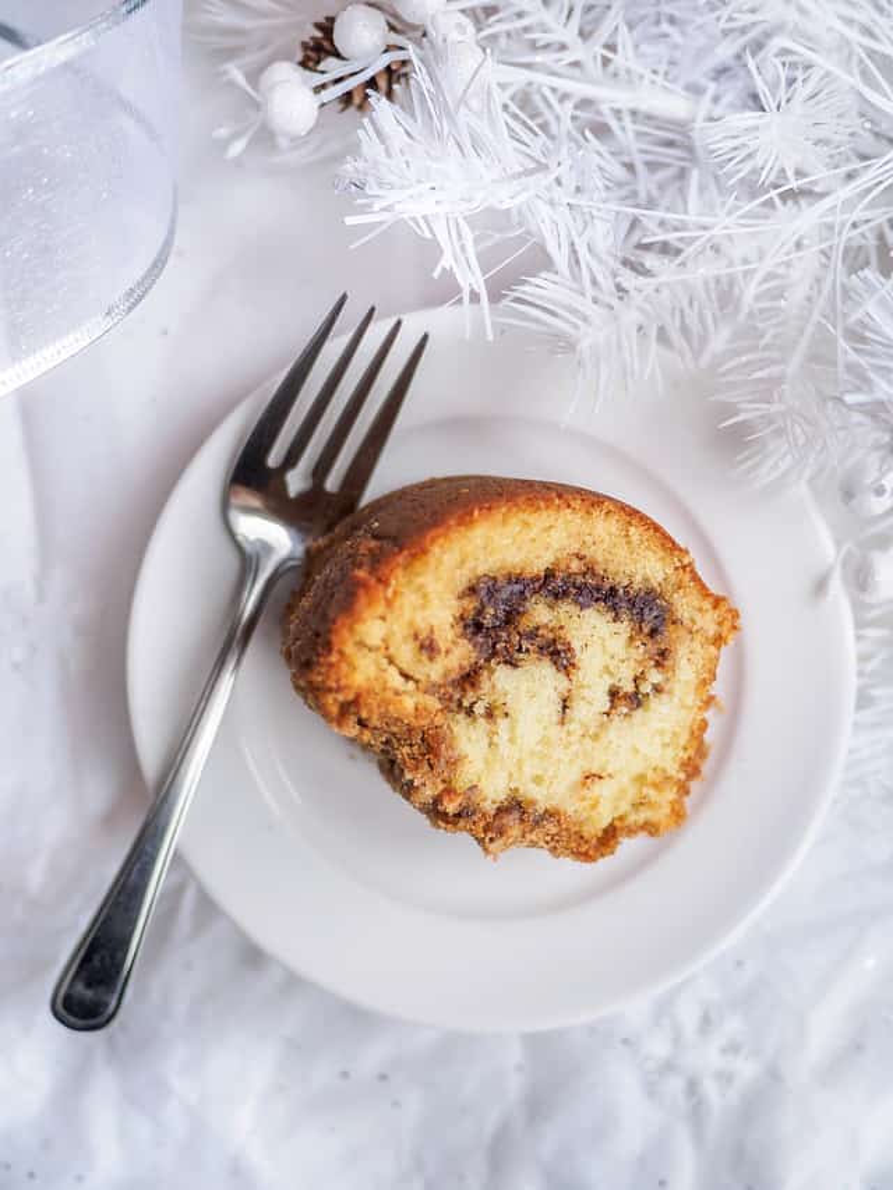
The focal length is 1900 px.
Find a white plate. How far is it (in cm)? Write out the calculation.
Location: (441, 886)
Edges: (196, 869), (826, 562)
Span in the image = sqrt((826 - 196)**2 + (869 - 562)**2) = 701 px
Real span ~ 17.1 cm
Distance = focal length * real span / span in the image = 1900 * 17.1 / 701 = 46.3 cm
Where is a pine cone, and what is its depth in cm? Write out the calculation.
Location: (327, 49)
Edges: (306, 39), (391, 94)
Span in the image = sqrt((391 - 306)**2 + (94 - 39)**2) = 101 px
Real span ~ 2.4 cm
Distance = focal length * real span / span in the image = 1900 * 2.4 / 101 = 45.1 cm
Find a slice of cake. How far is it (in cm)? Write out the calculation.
Location: (514, 660)
Edges: (309, 568), (702, 744)
Span in the image = sqrt((702 - 309)**2 + (744 - 568)**2) = 431 px
Real span ~ 9.8 cm
Distance = focal length * real span / span in the image = 1900 * 9.8 / 431 = 43.2 cm
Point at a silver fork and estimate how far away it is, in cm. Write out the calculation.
Location: (264, 562)
Edges: (74, 1026), (370, 311)
Span in the image = sqrt((370 - 74)**2 + (1026 - 311)**2) = 774 px
Real span ~ 18.5 cm
Distance = focal length * real span / span in the image = 1900 * 18.5 / 774 = 45.4 cm
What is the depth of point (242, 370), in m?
0.48
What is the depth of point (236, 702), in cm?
46.3
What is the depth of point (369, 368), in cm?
45.8
